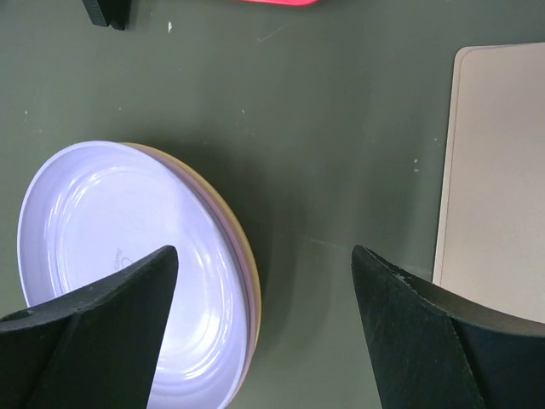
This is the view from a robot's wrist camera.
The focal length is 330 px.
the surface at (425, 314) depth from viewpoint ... 81 millimeters.
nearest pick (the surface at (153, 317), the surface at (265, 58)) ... The surface at (153, 317).
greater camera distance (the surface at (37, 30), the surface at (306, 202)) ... The surface at (37, 30).
